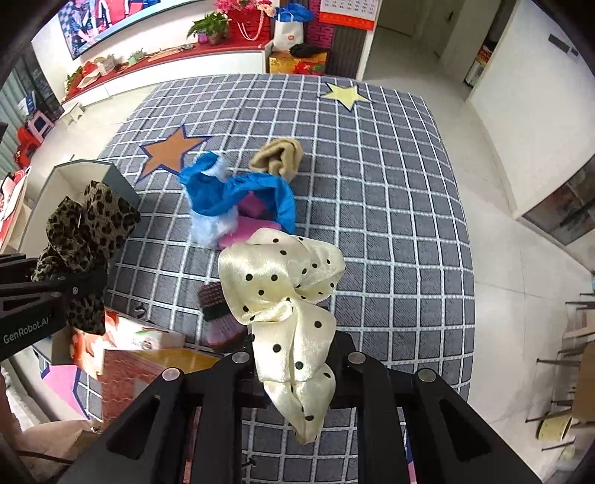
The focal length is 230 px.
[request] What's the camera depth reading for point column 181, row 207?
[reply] 30.9 centimetres.
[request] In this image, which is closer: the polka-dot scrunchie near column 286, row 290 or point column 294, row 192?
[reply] The polka-dot scrunchie near column 286, row 290.
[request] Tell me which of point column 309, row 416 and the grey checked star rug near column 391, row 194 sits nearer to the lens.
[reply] Point column 309, row 416.
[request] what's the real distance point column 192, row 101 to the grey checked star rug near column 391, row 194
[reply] 48.0 centimetres.
